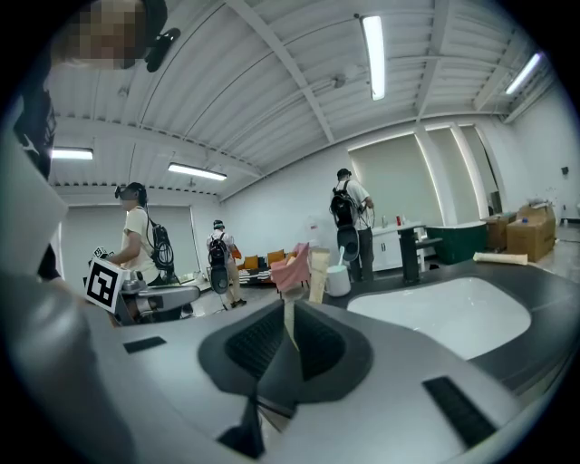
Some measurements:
Let me know whether the surface at (399, 137) is farther from the camera than 100 centimeters. yes
How far from the camera would you say the surface at (318, 165) is? In centimetres, please. 290 centimeters
Who's closer to the camera, the surface at (308, 126) or the surface at (180, 213)? the surface at (308, 126)
